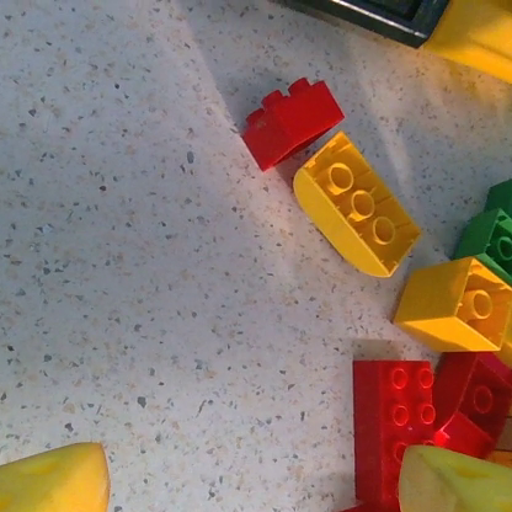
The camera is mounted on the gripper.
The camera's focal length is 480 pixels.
Is the yellow lego at column 346, row 200 narrow enough for a 70 mm grip?
1. Yes
2. No

1

The small red lego at column 474, row 384: which way does the yellow lego at column 346, row 200 have to move to get there, right or left?
1. left
2. right

2

Tell me whether the small red lego at column 474, row 384 needs to go down or up in the image to reach the yellow lego at column 346, row 200.
1. down
2. up

2

